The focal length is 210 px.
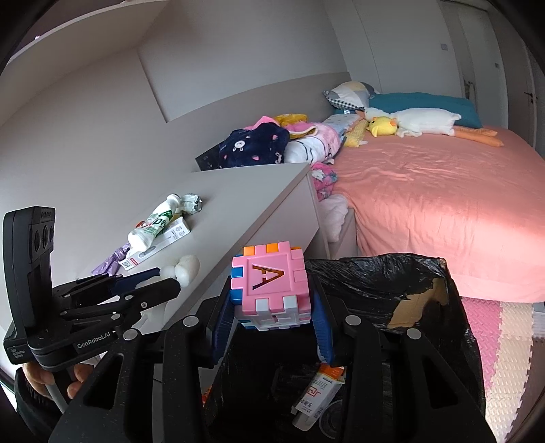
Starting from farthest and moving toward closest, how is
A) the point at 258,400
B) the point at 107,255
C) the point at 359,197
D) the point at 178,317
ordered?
the point at 359,197, the point at 107,255, the point at 258,400, the point at 178,317

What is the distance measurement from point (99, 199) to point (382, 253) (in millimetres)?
1064

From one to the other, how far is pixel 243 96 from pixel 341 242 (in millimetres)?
799

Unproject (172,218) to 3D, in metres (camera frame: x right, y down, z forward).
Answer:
(-0.199, -0.021, 0.379)

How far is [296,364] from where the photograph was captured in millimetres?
368

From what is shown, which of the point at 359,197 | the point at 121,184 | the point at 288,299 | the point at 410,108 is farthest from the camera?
the point at 410,108

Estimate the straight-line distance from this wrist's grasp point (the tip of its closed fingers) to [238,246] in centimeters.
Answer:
18.7

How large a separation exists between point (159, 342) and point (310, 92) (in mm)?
1692

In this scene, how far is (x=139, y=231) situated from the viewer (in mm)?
312

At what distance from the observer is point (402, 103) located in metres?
1.18

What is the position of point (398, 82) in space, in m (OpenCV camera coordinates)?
(1.534, -1.804, 1.734)

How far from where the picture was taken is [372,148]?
1.04m

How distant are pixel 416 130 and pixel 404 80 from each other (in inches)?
57.86

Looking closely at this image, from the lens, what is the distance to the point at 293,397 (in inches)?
12.46

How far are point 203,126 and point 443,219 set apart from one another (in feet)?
3.21

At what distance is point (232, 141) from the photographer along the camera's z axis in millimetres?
723

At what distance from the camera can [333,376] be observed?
307 millimetres

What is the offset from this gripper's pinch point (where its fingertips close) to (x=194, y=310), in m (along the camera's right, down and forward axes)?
(-0.107, 0.073, 0.123)

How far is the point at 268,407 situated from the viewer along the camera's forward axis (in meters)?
0.30

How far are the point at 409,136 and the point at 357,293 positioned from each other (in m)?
1.26

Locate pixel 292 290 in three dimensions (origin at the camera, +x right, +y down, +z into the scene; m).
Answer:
(0.009, 0.029, 0.097)

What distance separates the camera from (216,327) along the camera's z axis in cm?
7.4

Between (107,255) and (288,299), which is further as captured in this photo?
(107,255)

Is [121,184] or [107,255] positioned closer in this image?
[107,255]

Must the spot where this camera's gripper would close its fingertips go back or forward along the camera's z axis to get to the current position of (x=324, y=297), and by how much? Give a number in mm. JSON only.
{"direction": "back", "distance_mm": 36}

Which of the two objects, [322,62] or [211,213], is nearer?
[211,213]

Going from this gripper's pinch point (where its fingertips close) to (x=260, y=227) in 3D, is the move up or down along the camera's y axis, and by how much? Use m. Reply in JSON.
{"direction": "up", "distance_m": 0.040}
